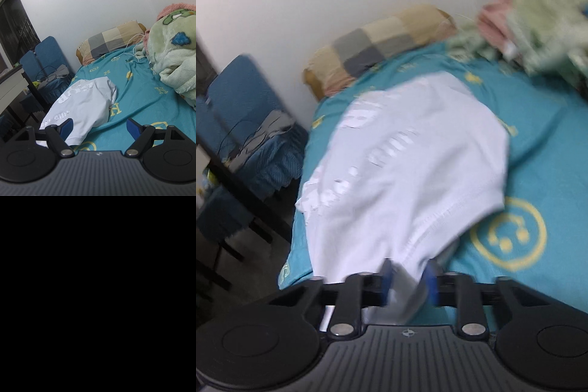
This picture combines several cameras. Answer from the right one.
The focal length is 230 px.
> What depth would a depth sensor at the camera report for the teal bedsheet @ column 573, row 187? In centimetres, please.
Roughly 18.1 cm.
> Which sits in front relative to the camera, pixel column 461, row 29 or pixel column 498, row 285?
Pretty sure it's pixel column 498, row 285.
> Who is nearer to the camera, pixel column 436, row 120 or pixel column 371, row 58?
Pixel column 436, row 120 is closer to the camera.
